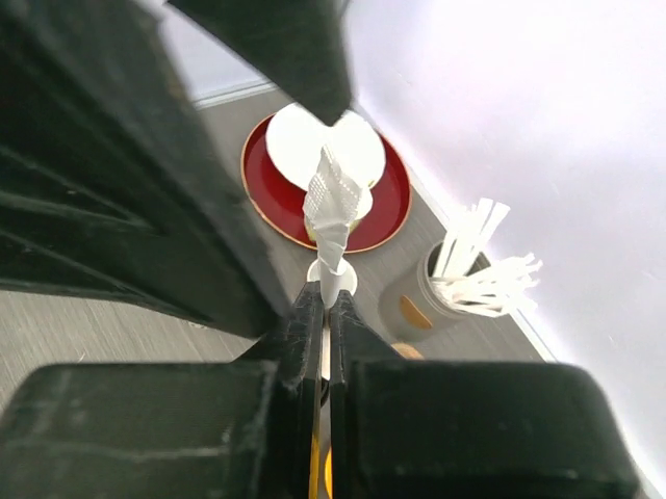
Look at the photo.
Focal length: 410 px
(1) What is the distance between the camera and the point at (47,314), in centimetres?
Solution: Looks like 50.4 centimetres.
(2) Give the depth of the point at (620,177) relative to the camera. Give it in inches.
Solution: About 20.7 inches from the camera.
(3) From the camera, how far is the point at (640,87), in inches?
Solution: Roughly 18.5 inches.
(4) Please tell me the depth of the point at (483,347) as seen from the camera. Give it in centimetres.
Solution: Looks like 66.6 centimetres.
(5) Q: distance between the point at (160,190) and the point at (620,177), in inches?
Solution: They're about 24.4 inches apart.
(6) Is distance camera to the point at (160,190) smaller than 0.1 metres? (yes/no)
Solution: Yes.
